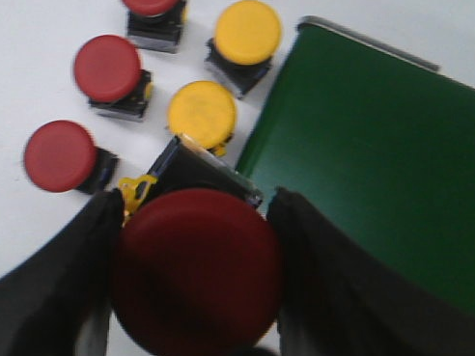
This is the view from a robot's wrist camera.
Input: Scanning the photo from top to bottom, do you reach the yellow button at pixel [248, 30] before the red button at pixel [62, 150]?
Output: yes
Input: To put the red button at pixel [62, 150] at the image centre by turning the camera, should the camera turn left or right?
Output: left
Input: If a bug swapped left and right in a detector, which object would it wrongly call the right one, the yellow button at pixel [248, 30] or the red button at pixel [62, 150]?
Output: the red button
